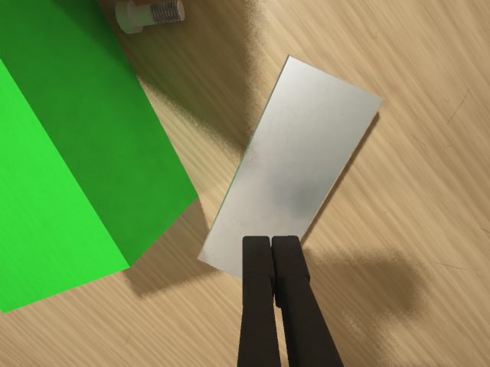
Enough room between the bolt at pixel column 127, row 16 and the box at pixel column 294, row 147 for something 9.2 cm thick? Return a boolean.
false
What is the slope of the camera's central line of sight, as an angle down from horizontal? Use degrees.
71 degrees
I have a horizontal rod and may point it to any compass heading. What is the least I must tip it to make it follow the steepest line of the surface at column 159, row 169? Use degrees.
90 degrees
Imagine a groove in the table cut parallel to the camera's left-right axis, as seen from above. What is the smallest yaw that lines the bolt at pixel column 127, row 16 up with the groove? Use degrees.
4 degrees
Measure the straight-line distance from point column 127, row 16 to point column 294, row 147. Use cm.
9.3 cm
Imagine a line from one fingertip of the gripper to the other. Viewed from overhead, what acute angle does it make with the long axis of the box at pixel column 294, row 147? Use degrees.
66 degrees
